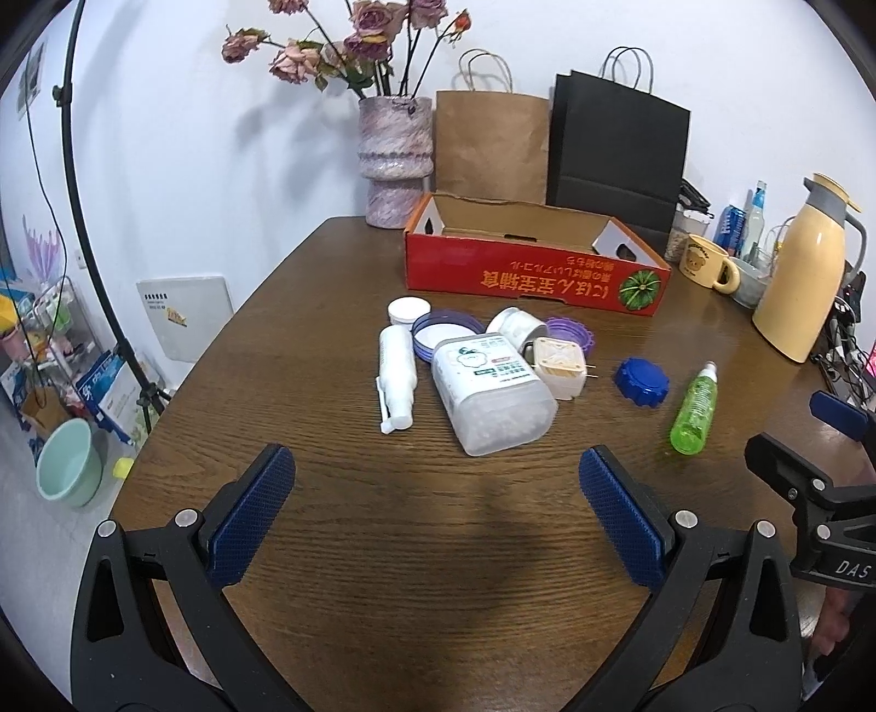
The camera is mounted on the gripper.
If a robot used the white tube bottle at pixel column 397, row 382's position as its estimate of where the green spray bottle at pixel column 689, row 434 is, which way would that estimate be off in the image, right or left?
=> left
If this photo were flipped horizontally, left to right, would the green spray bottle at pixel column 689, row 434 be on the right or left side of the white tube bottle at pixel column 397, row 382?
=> left
